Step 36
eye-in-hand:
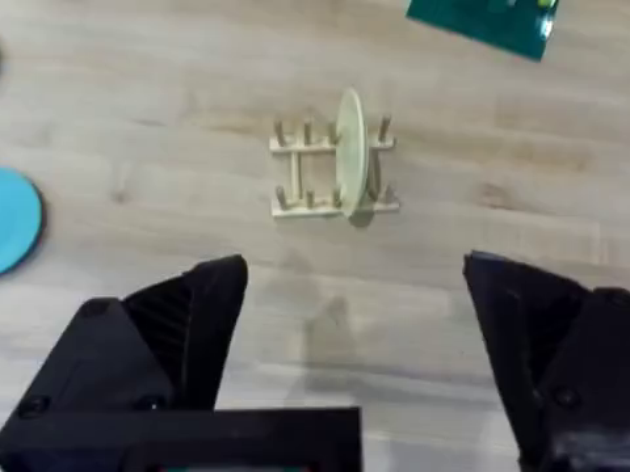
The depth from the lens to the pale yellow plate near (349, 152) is 42.8 cm.
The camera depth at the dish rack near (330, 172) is 49.9 cm.
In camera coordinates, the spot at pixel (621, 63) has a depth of 51.6 cm.
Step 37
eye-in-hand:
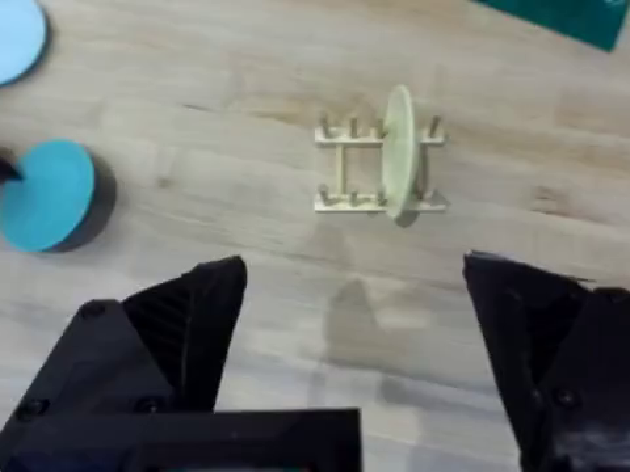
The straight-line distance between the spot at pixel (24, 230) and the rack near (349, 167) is 31.6 cm.
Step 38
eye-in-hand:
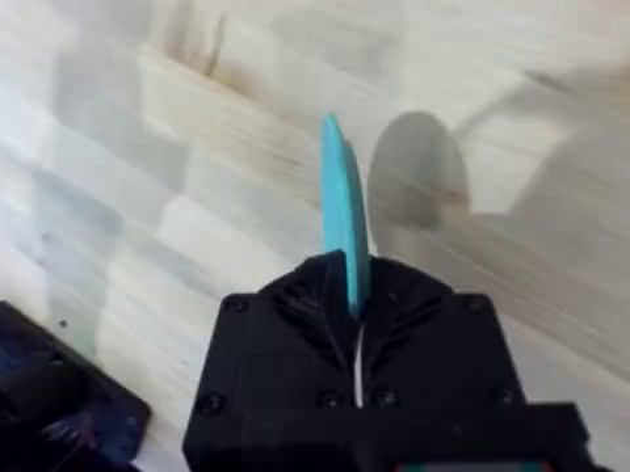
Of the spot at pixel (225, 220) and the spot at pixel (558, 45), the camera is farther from the spot at pixel (225, 220).
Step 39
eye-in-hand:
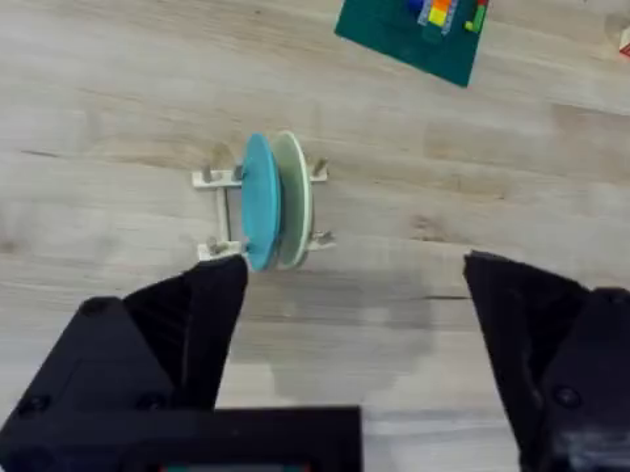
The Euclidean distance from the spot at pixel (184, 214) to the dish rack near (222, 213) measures 3.6 cm.
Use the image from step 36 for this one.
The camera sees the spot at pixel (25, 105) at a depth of 52.5 cm.
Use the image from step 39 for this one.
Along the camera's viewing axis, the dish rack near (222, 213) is 45.4 cm out.
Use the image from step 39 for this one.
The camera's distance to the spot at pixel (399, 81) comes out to 51.7 cm.
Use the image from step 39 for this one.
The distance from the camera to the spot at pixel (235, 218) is 46.3 cm.
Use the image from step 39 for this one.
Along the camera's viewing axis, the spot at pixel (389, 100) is 51.1 cm out.
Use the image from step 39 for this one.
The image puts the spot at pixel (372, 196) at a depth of 49.2 cm.
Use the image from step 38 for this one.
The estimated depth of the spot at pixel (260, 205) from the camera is 36.0 cm.
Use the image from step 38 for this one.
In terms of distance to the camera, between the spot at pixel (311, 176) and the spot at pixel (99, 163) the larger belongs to the spot at pixel (99, 163).
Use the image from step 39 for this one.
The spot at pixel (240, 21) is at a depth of 49.5 cm.
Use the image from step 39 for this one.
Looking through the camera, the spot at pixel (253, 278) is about 46.0 cm away.
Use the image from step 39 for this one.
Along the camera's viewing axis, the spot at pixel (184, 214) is 45.8 cm out.
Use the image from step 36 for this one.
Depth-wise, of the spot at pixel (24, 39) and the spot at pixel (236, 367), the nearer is the spot at pixel (236, 367).
